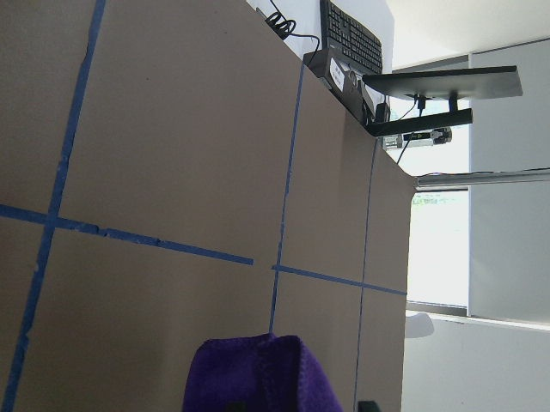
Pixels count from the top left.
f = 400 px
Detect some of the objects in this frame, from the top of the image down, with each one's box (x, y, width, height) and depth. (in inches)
1. black keyboard: [321, 0, 61, 75]; 45.5 in
2. black monitor: [363, 66, 159, 70]; 34.9 in

